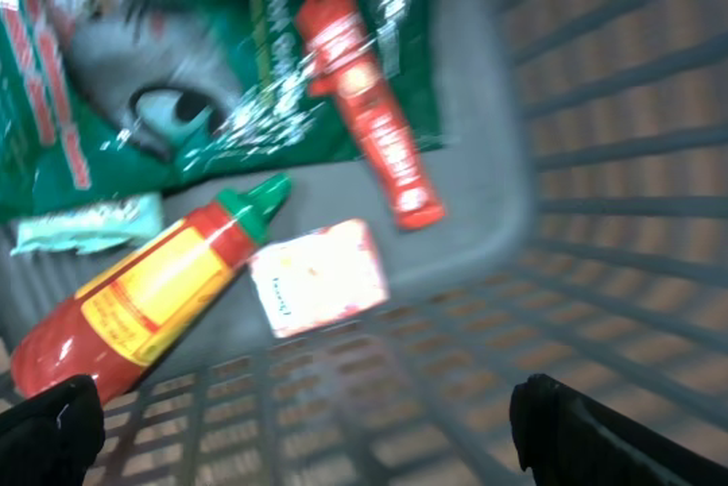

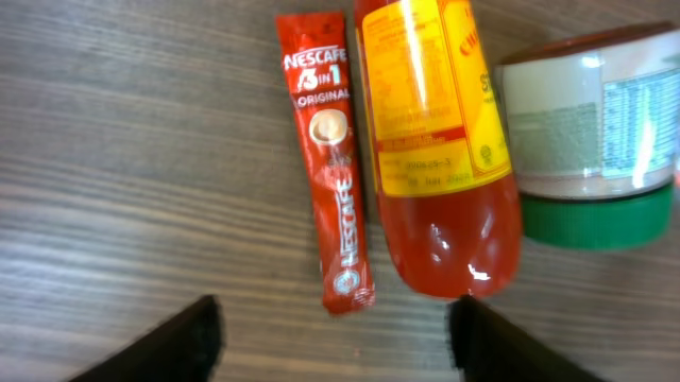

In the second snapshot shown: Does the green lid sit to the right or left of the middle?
right

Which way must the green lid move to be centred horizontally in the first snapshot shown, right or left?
right

